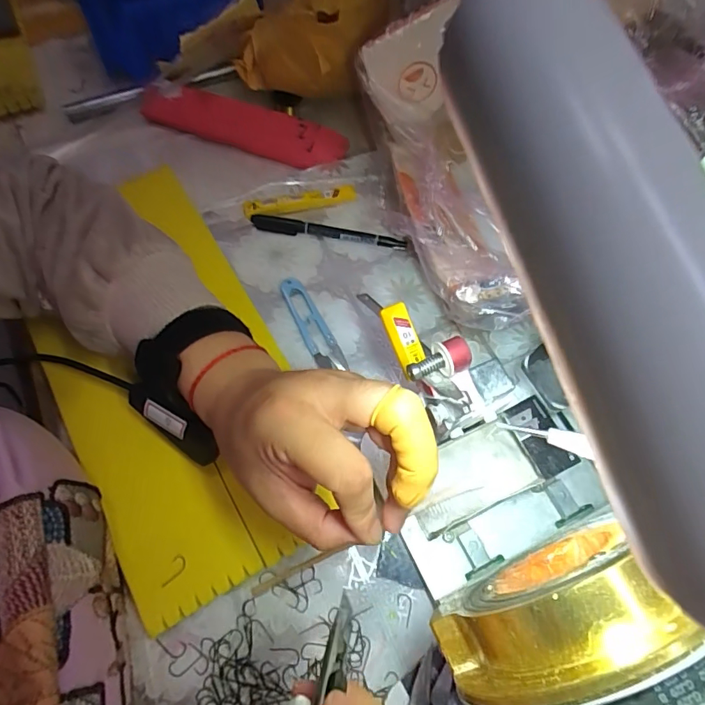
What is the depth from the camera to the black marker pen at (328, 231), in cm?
42.4
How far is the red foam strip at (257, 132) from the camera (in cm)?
47.2
